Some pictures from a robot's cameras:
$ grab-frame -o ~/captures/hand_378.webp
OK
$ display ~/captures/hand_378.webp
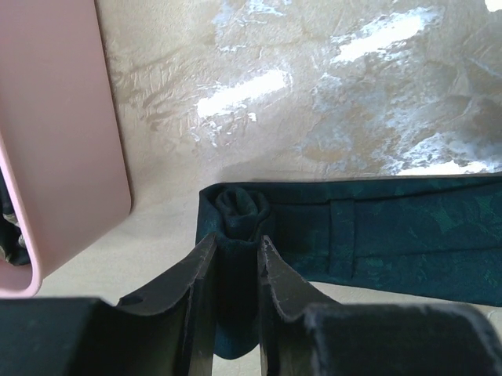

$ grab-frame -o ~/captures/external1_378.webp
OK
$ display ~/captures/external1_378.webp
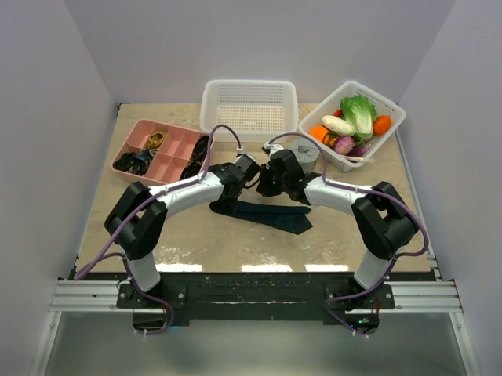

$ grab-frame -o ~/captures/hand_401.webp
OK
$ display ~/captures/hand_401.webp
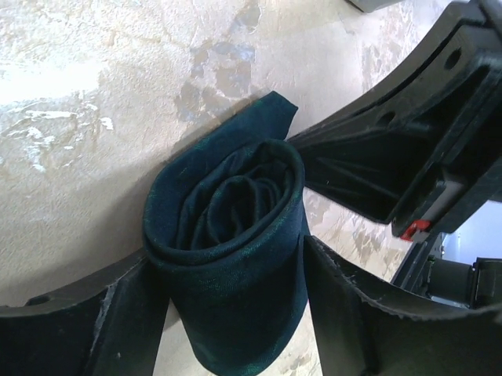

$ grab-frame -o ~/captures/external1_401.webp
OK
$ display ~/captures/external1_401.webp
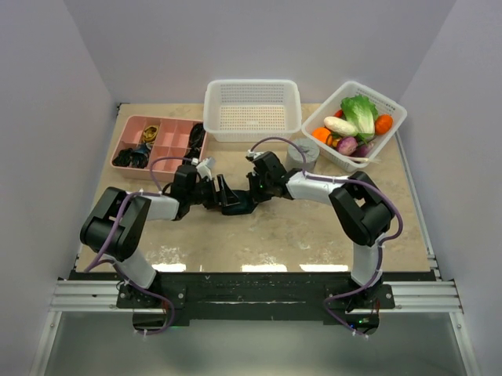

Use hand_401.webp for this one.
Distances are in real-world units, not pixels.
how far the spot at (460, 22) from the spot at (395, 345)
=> Looks like 124 millimeters.
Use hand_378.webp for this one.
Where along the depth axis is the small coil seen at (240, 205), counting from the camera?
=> Roughly 160 millimeters from the viewpoint.
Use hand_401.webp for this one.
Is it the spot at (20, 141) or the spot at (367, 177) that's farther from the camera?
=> It would be the spot at (367, 177).
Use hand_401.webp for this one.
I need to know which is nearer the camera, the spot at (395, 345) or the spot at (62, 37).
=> The nearer one is the spot at (395, 345).
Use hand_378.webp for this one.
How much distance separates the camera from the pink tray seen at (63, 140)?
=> About 161 millimeters from the camera.
